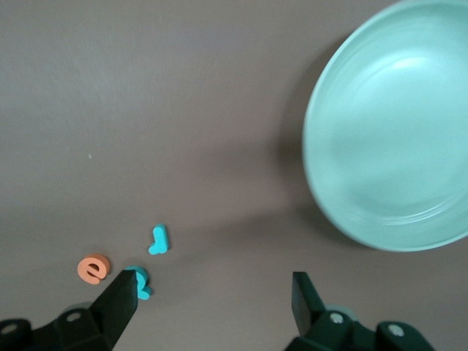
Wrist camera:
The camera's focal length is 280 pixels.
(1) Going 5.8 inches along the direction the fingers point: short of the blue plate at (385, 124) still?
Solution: No
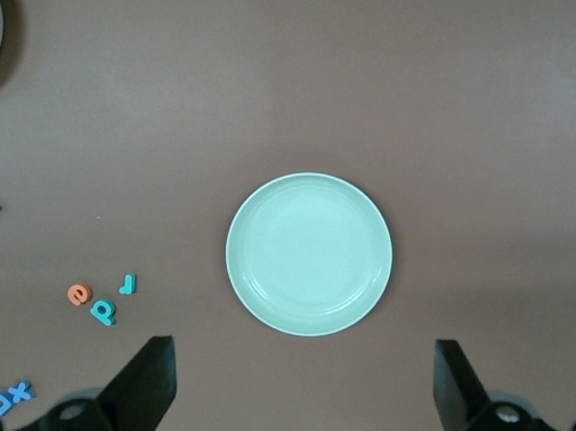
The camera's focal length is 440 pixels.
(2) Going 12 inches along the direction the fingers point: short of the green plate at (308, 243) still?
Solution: Yes
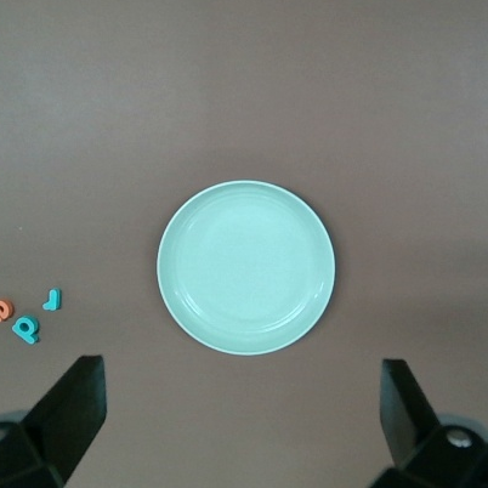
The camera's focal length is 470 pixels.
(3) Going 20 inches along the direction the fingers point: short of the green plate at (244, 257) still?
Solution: No
